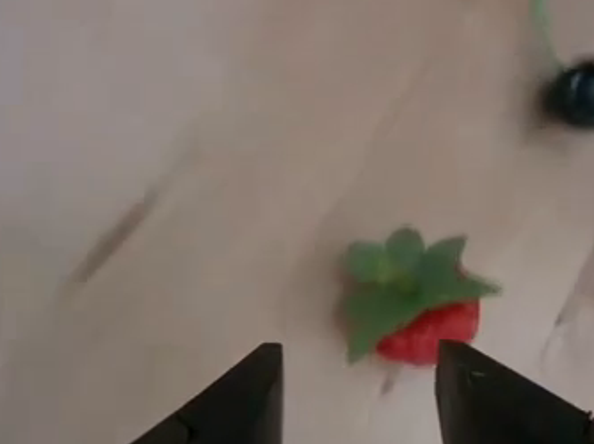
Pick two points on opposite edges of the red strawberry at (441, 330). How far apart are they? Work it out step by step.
Actual size ≈ 2.6 cm
Endpoints: (395, 360), (479, 306)
Apparent size = √((479 - 395)² + (360 - 306)²) = 100 px
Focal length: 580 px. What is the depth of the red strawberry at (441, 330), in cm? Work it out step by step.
Distance from the camera = focal length · actual size / apparent size = 580 · 2.6 / 100 = 15.1 cm
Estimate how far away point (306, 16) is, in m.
0.15
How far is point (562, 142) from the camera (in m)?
0.20
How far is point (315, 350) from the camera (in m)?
0.16
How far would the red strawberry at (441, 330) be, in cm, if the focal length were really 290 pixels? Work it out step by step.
Distance from the camera = focal length · actual size / apparent size = 290 · 2.6 / 100 = 7.5 cm
